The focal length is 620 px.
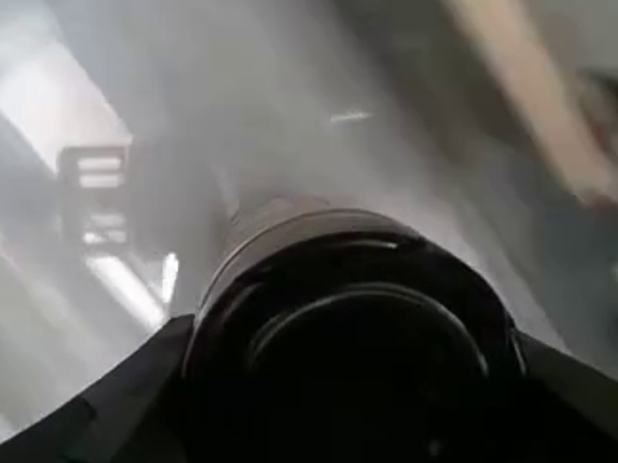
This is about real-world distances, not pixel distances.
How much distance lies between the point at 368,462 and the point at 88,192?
4.80 inches

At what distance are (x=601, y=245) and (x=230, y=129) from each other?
0.359 ft

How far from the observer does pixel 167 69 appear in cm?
17.0

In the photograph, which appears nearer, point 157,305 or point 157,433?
point 157,433

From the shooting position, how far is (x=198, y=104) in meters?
0.173

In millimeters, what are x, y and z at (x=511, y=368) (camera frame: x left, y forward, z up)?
(-26, 82, -18)

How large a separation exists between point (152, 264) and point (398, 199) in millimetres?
76

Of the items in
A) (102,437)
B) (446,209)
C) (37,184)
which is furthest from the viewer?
(446,209)

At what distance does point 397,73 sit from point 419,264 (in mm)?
108

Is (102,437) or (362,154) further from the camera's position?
(362,154)

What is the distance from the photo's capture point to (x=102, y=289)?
7.09 inches

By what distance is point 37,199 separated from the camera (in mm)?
171

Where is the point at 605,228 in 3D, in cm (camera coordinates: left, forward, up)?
(-8.2, 17.5, 0.1)

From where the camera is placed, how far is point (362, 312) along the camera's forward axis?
0.081 metres

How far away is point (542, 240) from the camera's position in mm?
189

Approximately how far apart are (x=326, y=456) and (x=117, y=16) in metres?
0.132

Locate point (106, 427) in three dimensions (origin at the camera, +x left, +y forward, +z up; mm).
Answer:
(22, 65, -21)

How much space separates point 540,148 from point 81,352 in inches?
5.78

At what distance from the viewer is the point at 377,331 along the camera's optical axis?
81 mm

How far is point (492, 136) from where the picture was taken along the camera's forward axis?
0.179 meters

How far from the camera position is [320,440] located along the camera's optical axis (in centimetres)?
8.3

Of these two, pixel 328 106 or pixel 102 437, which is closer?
pixel 102 437

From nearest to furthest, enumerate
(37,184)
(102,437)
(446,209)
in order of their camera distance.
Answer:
(102,437) < (37,184) < (446,209)
